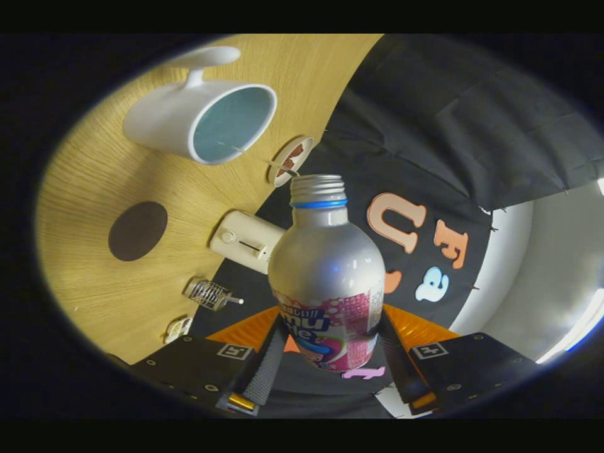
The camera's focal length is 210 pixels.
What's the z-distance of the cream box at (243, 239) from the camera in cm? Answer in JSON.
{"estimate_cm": 46.0}
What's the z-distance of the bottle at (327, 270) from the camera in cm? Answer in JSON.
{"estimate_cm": 9.1}
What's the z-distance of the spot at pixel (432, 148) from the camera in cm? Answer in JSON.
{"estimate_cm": 73.5}
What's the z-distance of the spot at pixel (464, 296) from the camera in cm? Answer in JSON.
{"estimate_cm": 82.7}
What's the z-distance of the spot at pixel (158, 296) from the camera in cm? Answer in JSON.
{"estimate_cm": 29.4}
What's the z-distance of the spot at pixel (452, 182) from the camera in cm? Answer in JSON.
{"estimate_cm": 83.2}
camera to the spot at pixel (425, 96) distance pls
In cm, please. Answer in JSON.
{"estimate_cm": 52.6}
